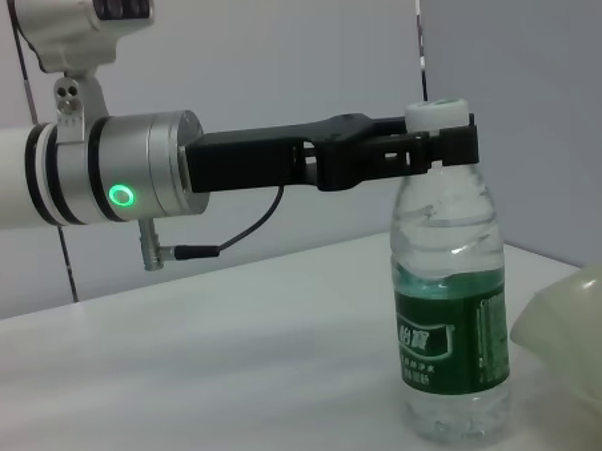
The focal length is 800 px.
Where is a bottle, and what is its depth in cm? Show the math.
Pixel: (445, 233)
Edge pixels: (443, 166), (456, 441)
Size in pixels = √((456 - 443)² + (441 - 166)²) = 275 px
True size ≈ 14.3 cm
Depth = focal length × true size / size in pixels = 800 × 14.3 / 275 = 41.6 cm
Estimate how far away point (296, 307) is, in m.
0.661
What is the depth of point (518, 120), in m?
0.731
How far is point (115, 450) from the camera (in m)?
0.462
